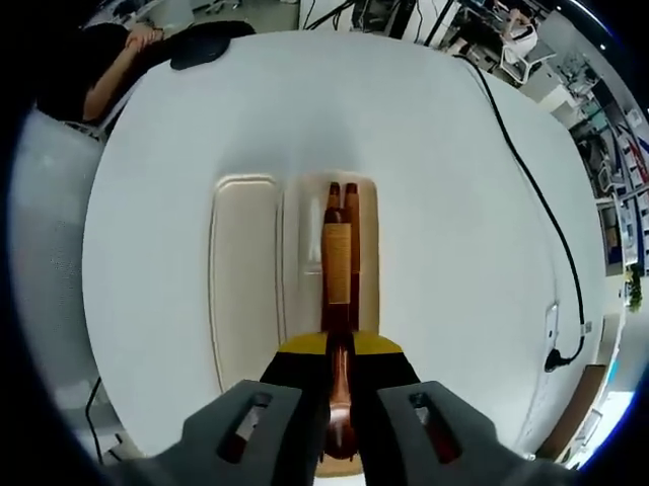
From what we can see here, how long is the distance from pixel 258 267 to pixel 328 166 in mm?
93

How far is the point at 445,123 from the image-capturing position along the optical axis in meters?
0.193

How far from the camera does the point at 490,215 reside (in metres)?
0.177

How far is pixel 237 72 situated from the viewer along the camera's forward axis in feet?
0.571

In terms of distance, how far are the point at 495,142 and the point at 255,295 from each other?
32.3cm

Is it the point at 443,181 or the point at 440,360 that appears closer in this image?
the point at 440,360

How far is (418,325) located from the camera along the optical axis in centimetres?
14.7

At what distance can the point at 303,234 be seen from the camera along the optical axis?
0.477 ft

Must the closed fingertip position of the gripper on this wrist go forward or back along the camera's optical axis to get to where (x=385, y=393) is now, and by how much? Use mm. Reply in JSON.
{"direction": "back", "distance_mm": 73}

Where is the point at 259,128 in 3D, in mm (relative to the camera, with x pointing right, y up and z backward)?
(-66, 96, -161)

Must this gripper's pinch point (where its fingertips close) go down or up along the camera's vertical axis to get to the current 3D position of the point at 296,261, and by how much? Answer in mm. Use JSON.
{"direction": "up", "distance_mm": 39}

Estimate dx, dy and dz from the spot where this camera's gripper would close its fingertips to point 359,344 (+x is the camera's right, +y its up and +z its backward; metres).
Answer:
(0.000, 0.006, 0.038)

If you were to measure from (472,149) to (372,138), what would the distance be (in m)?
0.124

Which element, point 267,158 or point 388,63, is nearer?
point 267,158

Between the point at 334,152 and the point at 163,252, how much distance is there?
0.534ft

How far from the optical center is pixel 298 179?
156 mm

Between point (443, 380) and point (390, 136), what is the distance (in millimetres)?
227

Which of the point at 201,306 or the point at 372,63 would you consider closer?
the point at 201,306

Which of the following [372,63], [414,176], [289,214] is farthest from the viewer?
[372,63]

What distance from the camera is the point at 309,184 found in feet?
0.504

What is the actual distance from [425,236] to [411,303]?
5.4cm

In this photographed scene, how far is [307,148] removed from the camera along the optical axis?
16.2 centimetres

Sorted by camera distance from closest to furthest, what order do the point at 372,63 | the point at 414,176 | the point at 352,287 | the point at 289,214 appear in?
the point at 352,287, the point at 289,214, the point at 414,176, the point at 372,63

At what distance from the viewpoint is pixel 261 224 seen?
0.475 ft

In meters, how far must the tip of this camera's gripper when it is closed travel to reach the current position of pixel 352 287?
0.026

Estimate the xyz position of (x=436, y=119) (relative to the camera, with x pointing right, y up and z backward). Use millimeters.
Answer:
(112, 131, -191)

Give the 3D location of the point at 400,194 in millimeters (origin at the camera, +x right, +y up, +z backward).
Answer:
(52, 35, -165)
